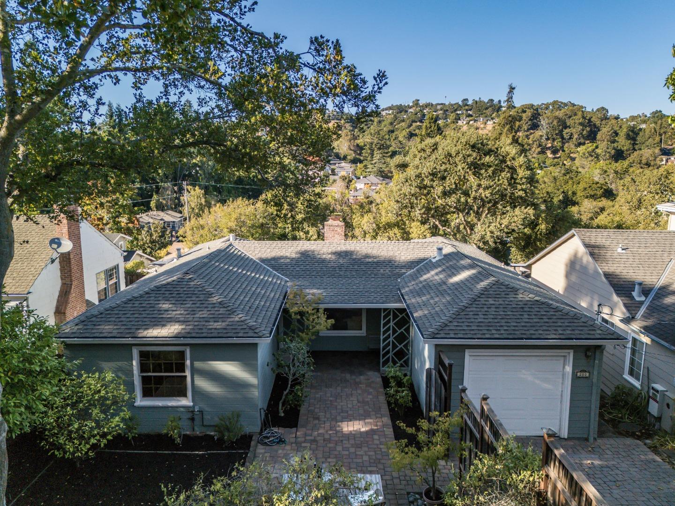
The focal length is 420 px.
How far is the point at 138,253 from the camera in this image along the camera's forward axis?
28.3 m

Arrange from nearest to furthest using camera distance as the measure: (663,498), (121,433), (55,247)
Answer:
(663,498) < (121,433) < (55,247)

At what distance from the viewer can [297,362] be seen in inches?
421

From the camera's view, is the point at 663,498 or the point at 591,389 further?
the point at 591,389

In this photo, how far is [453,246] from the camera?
643 inches

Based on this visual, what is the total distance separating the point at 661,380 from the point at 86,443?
12831mm

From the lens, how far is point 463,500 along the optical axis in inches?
208

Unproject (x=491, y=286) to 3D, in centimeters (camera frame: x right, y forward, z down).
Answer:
(381, 1042, 82)

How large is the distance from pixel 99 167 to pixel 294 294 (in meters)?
5.76

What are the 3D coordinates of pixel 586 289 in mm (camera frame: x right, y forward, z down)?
(8545, 14430, 1262)

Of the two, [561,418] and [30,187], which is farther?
[561,418]

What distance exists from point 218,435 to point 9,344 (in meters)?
4.36

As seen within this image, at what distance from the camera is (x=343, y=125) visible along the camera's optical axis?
29.8ft

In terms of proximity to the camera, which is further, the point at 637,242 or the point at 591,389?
the point at 637,242

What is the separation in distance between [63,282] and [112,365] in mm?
7882

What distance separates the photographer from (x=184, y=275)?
34.8ft

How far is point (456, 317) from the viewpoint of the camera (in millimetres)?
9375

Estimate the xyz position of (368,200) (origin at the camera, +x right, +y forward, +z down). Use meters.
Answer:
(2.49, 34.19, -4.29)

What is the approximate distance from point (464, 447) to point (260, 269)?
9.13 meters

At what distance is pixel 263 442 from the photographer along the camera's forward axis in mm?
8953

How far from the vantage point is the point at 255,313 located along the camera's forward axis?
32.4ft

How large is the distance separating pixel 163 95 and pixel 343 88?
4.16 metres

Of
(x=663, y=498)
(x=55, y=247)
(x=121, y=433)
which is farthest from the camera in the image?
(x=55, y=247)
